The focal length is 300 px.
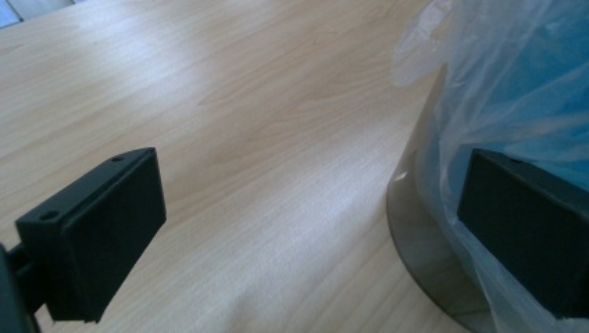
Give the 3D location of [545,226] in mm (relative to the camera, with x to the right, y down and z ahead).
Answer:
(53, 13, 63)

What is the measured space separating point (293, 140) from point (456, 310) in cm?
14.4

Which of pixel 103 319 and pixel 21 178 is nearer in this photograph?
pixel 103 319

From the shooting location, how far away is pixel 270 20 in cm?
30.9

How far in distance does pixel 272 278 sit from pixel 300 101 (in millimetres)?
139

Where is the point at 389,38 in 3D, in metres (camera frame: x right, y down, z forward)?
(0.093, -0.127, 0.295)

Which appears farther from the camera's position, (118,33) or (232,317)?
(118,33)

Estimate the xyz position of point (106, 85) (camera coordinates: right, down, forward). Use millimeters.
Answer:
(-158, -69, 251)

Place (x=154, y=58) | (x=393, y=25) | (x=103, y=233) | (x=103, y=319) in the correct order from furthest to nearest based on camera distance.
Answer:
1. (x=393, y=25)
2. (x=154, y=58)
3. (x=103, y=319)
4. (x=103, y=233)

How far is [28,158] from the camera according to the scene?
0.210 m

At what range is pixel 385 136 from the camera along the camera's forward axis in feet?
0.745

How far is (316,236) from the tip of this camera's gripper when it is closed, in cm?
8.9

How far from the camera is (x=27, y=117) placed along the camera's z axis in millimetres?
231

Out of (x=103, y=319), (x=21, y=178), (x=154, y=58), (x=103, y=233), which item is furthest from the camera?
(x=154, y=58)

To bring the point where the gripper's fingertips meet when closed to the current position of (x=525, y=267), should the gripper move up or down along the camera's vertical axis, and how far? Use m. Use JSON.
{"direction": "down", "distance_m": 0.028}

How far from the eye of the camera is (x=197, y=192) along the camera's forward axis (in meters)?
0.198

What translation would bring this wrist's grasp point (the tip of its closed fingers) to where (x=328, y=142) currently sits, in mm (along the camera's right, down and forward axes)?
(20, -14, 116)

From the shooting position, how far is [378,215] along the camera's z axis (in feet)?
0.628

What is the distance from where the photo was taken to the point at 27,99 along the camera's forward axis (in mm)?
241

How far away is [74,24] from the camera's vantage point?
0.298 m

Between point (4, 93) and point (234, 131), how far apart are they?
0.633 feet

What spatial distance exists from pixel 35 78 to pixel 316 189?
0.843 feet

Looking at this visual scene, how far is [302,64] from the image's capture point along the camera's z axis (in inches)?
10.68

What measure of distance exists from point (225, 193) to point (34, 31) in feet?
0.887

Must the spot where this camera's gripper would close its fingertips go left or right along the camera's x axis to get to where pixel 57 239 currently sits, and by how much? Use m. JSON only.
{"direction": "left", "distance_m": 0.047}

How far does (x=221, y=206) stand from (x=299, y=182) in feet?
0.174

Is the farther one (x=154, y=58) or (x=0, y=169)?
(x=154, y=58)
